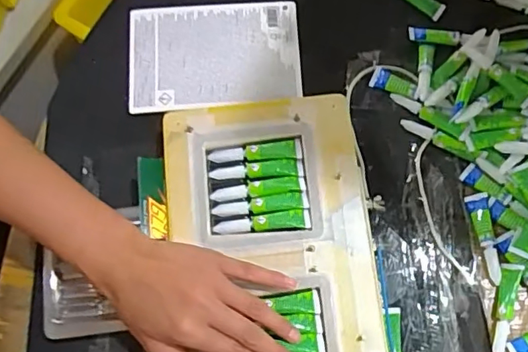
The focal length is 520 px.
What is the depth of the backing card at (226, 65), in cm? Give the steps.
Opposite edges: (128, 62), (299, 49)
True size ≈ 17.3 cm
Size in pixels = √((299 - 128)² + (62 - 49)²) = 171 px
Depth = focal length · true size / size in pixels = 520 · 17.3 / 171 = 52.6 cm
